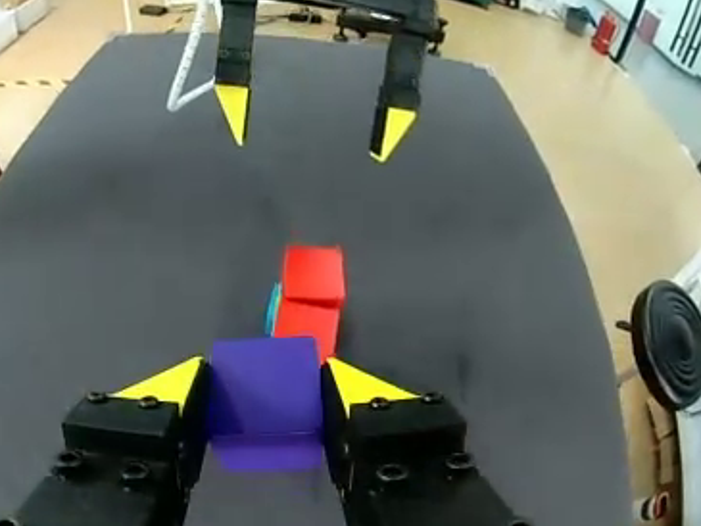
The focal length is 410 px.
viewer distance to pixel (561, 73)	2.59 metres
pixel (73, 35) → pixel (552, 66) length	3.52 metres
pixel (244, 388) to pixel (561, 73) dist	3.34 metres
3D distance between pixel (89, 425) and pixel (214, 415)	0.03 metres
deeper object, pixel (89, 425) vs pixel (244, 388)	pixel (244, 388)
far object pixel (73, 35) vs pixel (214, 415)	pixel (73, 35)
